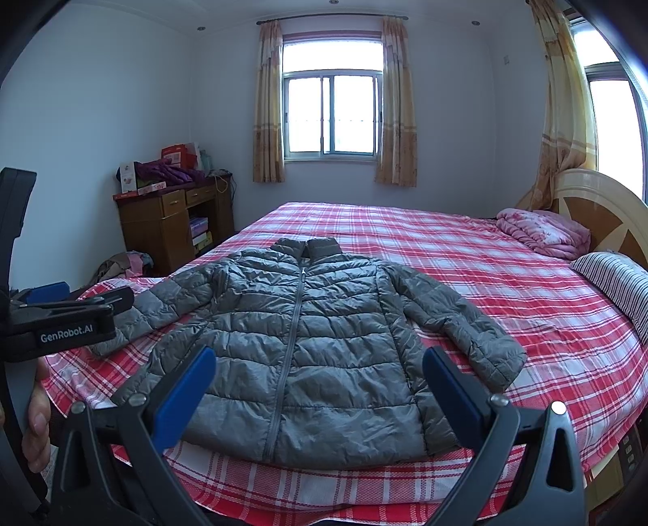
Q1. So how far away from us is the jacket near (x=300, y=336) in this picture? Use centimetres. Digits only.
A1. 42.0

Q2. Which of point (x=280, y=384) and point (x=252, y=444) is at the greater distance from the camera?
A2. point (x=280, y=384)

Q3. Hey, which is nearer the camera, point (x=124, y=331) or point (x=482, y=128)?
A3. point (x=124, y=331)

